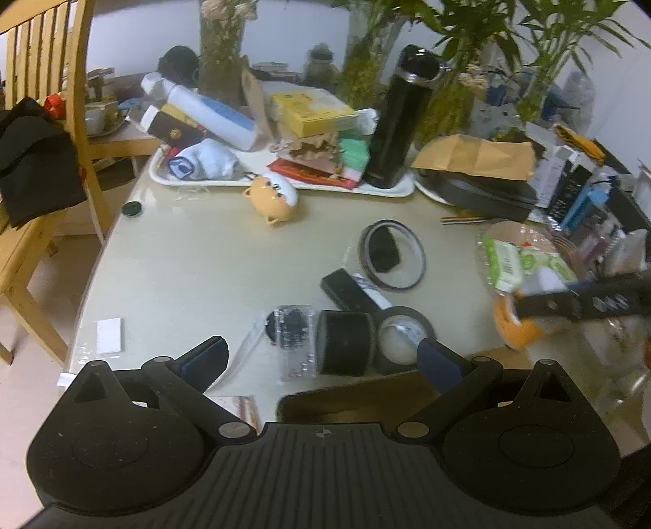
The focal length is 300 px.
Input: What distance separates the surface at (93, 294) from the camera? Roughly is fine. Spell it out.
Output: twenty-six centimetres
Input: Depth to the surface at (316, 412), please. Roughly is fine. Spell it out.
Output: twenty-two centimetres
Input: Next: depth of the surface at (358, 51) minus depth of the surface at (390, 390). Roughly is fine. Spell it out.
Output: nineteen centimetres
